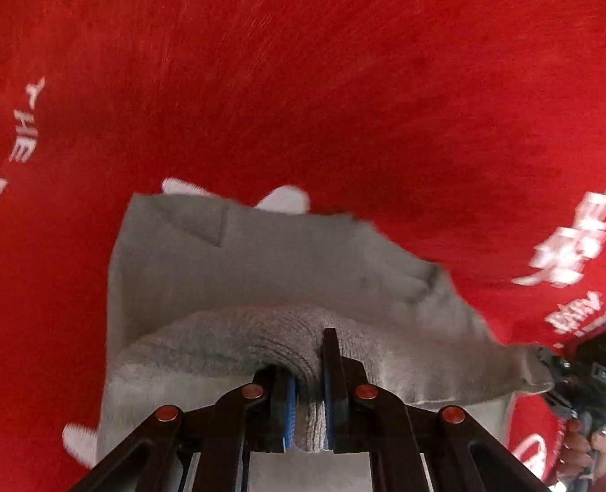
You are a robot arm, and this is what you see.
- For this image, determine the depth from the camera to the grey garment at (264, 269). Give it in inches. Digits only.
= 7
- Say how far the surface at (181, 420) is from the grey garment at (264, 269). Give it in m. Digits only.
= 0.12
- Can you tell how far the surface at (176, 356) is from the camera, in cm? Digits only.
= 13
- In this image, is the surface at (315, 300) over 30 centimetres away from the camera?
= no
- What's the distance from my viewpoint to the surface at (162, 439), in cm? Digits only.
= 5
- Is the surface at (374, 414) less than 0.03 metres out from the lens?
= no
